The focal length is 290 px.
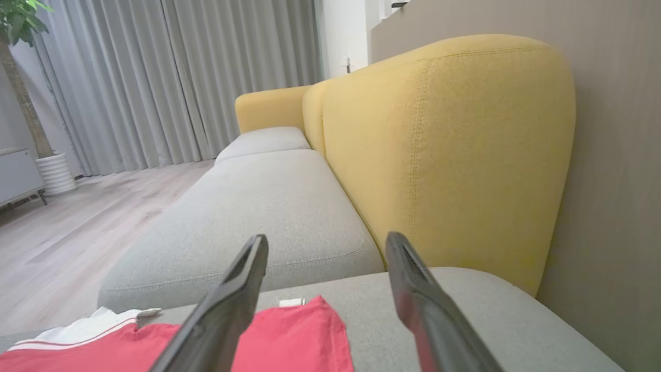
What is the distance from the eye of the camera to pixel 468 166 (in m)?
0.47

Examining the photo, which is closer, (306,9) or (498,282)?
(498,282)

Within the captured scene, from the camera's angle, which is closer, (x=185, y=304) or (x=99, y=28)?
(x=185, y=304)

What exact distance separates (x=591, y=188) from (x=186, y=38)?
3682 mm

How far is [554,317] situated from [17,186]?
3251 mm

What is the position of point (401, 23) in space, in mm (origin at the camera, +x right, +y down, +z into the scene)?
(278, -632, 1222)

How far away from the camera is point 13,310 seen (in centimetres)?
99.7

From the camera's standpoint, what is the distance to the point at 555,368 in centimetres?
24.9

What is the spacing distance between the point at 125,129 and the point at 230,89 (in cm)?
127.0

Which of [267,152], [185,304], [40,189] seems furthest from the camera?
[40,189]

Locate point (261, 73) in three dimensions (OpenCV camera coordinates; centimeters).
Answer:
(-77.0, -125.2, 340.3)

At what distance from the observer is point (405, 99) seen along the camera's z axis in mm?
489

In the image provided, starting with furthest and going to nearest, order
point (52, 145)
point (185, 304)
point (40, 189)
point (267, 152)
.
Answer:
1. point (52, 145)
2. point (40, 189)
3. point (267, 152)
4. point (185, 304)

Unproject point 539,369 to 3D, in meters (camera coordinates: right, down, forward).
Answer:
(0.191, 0.166, 0.248)

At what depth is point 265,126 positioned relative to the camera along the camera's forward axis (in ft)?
8.94

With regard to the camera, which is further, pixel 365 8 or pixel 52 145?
pixel 52 145

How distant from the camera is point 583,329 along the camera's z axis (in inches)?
20.09

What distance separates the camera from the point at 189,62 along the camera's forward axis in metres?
3.26

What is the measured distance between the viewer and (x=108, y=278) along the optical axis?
1.745 feet

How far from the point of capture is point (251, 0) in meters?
3.21

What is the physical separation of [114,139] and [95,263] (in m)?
2.60

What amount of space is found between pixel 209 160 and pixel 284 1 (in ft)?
6.27

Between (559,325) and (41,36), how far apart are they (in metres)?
4.49
